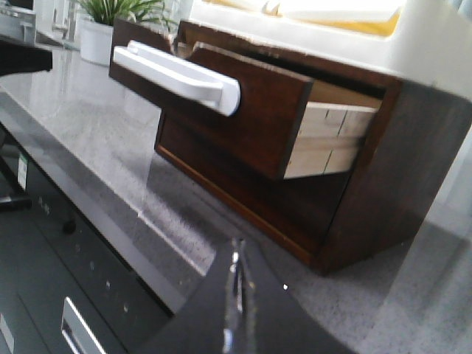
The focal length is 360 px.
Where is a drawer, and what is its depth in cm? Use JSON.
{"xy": [290, 119], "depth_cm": 26.2}
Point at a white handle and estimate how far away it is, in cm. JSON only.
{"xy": [181, 77], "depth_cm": 30.3}
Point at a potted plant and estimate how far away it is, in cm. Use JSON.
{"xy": [97, 27], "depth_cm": 123.1}
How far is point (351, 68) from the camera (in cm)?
34.1
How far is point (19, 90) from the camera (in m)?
0.717
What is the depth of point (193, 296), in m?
0.082
